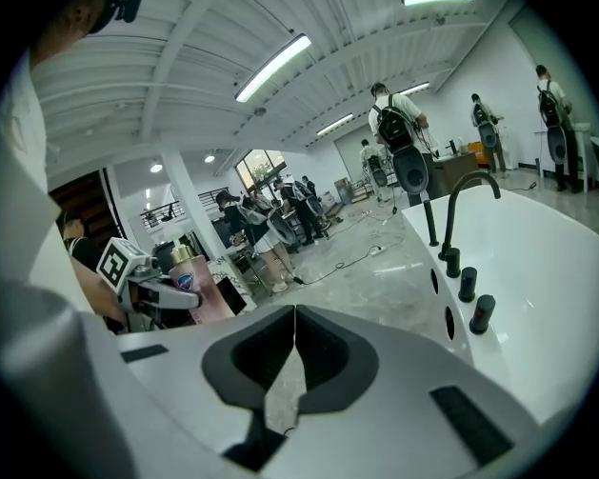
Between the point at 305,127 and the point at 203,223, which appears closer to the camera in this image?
the point at 203,223

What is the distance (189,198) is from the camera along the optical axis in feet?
5.420

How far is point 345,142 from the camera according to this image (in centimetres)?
455.7

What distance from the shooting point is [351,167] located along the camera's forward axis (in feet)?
15.907

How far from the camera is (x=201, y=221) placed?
1.743 m

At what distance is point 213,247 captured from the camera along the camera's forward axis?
181.6cm

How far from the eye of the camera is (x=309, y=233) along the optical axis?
10.099 feet

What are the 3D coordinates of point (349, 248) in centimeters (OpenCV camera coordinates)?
(74.7, 13.0, 209.8)

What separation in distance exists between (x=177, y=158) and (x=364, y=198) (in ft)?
17.239

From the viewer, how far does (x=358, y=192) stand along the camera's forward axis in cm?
497.7

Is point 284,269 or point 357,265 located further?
point 284,269

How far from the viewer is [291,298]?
1.608 metres

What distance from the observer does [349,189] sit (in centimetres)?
497.3

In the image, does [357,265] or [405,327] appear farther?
[357,265]

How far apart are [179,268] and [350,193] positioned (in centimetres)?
555.1

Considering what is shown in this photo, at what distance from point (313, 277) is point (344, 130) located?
5.334 metres

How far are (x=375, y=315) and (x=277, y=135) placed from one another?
14.858ft

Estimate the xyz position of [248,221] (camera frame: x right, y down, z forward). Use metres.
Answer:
(-0.584, -0.205, 1.566)

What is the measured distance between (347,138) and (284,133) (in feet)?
8.100

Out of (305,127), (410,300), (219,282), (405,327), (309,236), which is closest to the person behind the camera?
(405,327)

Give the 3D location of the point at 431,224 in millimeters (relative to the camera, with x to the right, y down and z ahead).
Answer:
(529, -59, 453)

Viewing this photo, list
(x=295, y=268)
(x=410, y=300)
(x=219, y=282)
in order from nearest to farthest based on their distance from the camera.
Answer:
1. (x=410, y=300)
2. (x=219, y=282)
3. (x=295, y=268)

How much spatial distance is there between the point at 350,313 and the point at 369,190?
5.010 m
